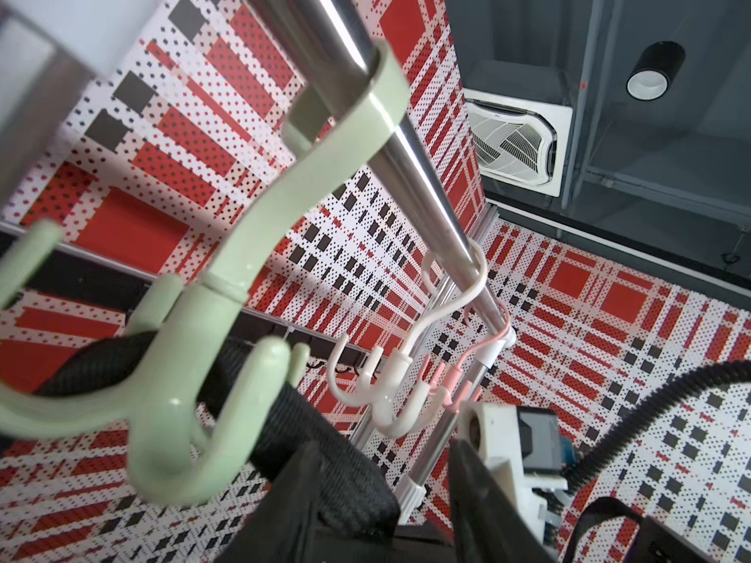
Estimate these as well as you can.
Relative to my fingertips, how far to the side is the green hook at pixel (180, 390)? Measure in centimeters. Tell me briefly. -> For the green hook at pixel (180, 390): 5.4 centimeters left.
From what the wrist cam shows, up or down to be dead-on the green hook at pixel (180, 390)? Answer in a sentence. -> Nudge it up.
